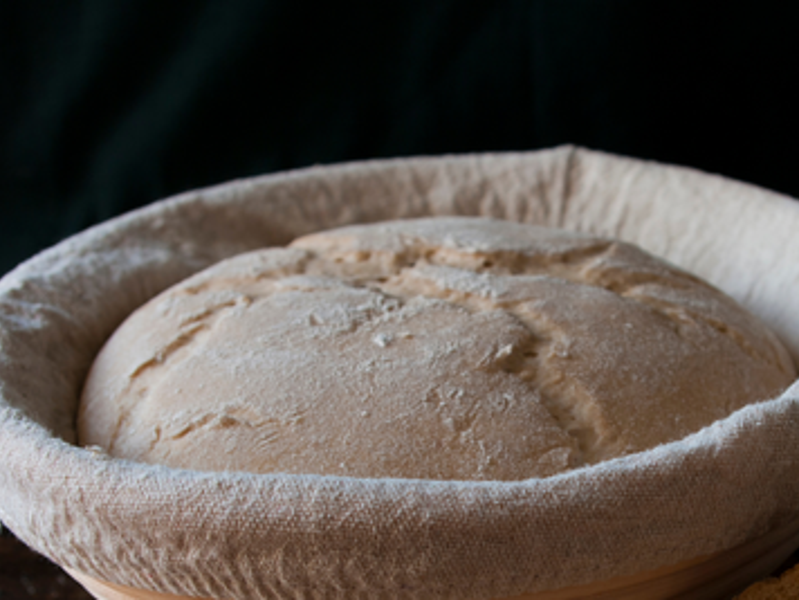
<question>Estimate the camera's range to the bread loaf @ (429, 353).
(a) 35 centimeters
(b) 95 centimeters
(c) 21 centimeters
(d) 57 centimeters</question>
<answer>(a) 35 centimeters</answer>
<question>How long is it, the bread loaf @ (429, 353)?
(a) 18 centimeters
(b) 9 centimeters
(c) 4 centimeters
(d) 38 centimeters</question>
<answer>(a) 18 centimeters</answer>
